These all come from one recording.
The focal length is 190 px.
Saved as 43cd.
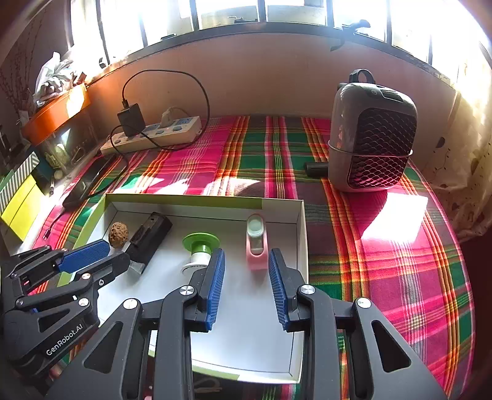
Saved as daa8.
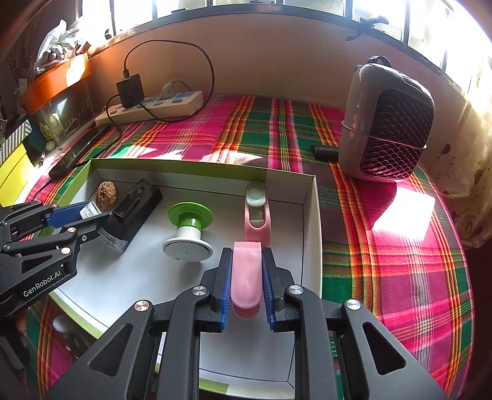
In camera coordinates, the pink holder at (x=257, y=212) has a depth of 134 mm.
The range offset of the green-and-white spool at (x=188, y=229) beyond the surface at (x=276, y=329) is 54 mm.
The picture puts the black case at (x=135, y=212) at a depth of 138 mm.
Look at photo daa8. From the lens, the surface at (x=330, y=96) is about 326 mm away.
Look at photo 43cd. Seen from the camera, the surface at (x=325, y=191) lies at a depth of 220 mm.
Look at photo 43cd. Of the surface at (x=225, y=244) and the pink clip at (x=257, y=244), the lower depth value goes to the pink clip at (x=257, y=244).
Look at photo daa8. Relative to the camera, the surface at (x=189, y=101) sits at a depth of 282 mm.
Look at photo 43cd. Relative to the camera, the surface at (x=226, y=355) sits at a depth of 113 mm.
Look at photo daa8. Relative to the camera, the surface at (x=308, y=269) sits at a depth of 112 mm.
